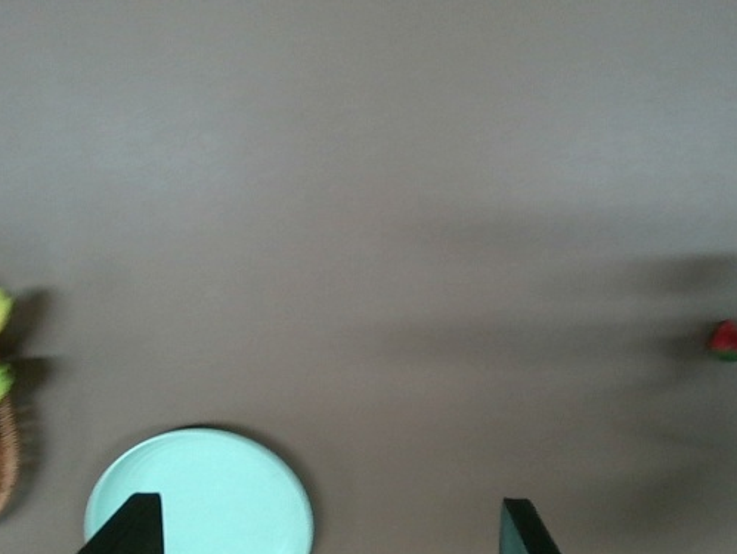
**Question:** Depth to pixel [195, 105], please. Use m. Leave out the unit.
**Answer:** 0.468

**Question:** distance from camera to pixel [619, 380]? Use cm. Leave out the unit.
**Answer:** 52.9

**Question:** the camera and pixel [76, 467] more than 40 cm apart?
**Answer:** yes

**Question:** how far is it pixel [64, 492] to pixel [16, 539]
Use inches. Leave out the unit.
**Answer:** 2.7

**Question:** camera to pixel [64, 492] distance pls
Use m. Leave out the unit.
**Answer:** 0.511

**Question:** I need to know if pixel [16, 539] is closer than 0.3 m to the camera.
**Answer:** no

